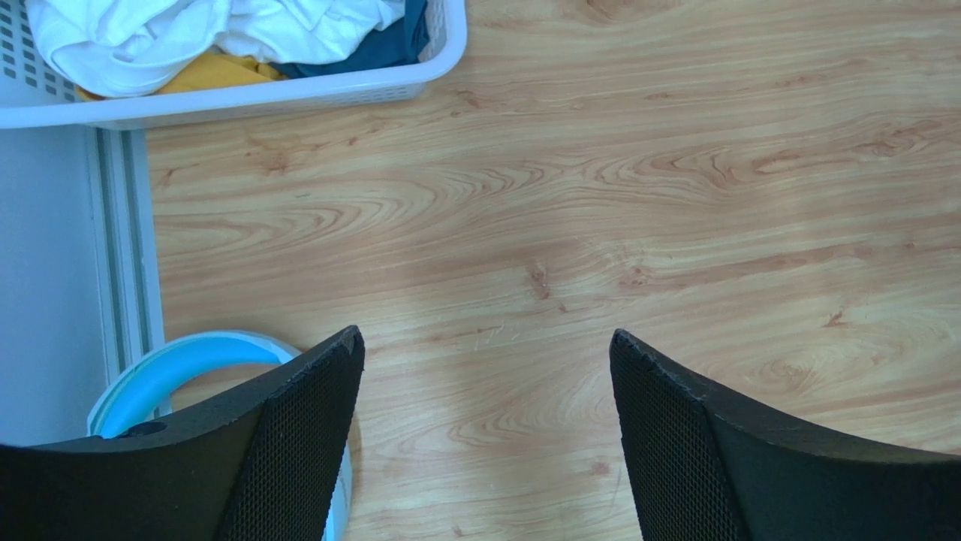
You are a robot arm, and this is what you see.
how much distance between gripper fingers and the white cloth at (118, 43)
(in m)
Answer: About 0.383 m straight-line.
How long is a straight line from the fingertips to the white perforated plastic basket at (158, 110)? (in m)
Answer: About 0.314 m from the white perforated plastic basket.
